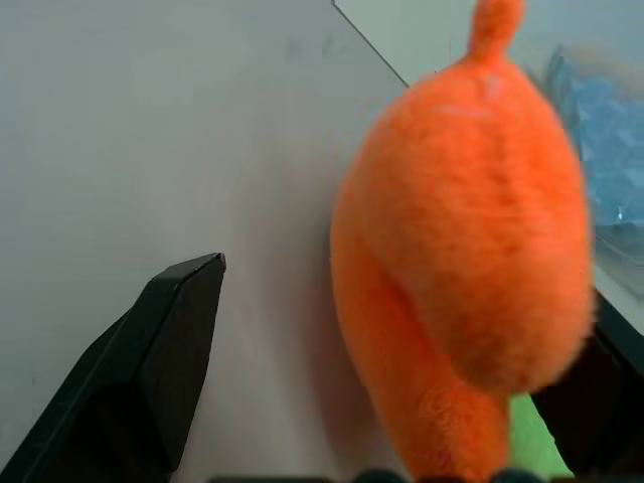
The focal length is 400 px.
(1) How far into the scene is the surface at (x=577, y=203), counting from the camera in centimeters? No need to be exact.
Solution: 6cm.
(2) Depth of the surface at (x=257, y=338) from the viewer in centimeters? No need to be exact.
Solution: 11cm.
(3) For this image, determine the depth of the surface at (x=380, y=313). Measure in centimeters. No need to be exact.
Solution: 8cm.
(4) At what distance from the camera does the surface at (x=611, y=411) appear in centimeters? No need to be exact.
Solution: 6cm.
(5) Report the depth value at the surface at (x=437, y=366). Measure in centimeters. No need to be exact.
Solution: 7cm.
